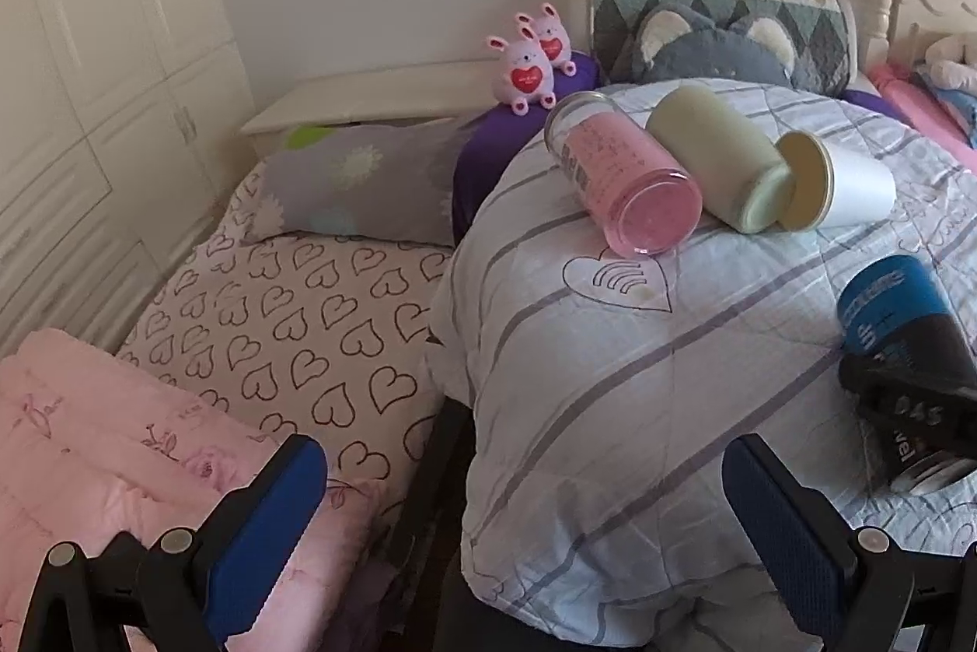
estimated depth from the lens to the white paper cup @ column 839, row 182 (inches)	10.3
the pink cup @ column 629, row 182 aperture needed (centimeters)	6.4
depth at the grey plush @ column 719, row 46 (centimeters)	87.5
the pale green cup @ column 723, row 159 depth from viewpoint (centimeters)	29.0
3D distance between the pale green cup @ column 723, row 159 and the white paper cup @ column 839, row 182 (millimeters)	85
